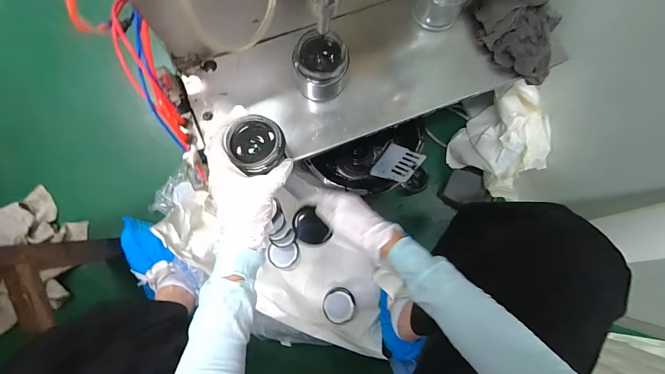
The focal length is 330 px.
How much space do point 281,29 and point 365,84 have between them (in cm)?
20.7

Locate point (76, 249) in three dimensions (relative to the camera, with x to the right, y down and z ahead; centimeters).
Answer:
(-54.7, 13.4, 69.9)

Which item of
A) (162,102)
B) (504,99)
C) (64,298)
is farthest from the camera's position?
(64,298)

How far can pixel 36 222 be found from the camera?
0.69 metres

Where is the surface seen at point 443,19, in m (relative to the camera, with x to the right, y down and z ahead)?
(0.157, -0.237, 0.463)

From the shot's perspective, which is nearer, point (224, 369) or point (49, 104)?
point (224, 369)

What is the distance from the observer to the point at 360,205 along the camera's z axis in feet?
1.49

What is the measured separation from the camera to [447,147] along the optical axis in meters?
0.75

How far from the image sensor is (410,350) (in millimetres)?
610

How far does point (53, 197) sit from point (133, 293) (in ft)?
0.93

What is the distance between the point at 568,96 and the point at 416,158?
29.6cm

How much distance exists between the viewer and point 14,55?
0.72m

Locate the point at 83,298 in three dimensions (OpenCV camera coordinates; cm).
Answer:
(-50.3, 22.6, 66.0)

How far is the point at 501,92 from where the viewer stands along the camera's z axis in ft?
1.96

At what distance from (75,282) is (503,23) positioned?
2.943ft

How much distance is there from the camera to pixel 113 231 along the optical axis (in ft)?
2.35

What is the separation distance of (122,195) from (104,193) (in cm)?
4.2

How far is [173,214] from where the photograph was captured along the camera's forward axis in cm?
56.0

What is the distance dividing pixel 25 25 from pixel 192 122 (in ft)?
2.06

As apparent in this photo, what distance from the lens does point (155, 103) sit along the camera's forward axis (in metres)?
0.37

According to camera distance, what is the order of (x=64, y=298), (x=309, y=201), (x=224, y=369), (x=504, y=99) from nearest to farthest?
(x=224, y=369)
(x=309, y=201)
(x=504, y=99)
(x=64, y=298)

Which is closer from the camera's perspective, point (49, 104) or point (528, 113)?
point (528, 113)

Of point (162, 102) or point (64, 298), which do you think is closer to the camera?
point (162, 102)
